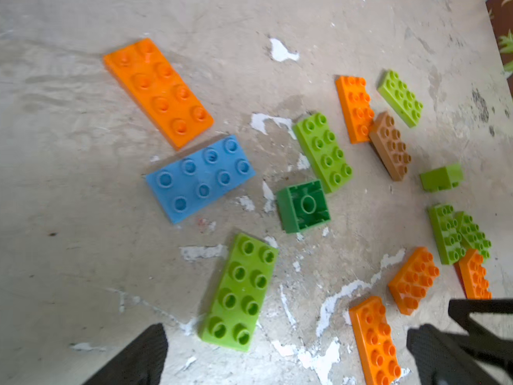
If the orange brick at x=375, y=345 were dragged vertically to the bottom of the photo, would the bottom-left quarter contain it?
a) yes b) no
b
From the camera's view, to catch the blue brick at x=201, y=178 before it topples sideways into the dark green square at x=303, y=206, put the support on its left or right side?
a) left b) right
b
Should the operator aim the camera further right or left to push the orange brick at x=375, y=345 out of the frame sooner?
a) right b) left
b
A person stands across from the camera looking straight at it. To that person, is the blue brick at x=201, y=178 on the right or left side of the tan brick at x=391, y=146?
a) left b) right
b
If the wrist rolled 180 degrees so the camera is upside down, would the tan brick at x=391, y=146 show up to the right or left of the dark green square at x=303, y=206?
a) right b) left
b
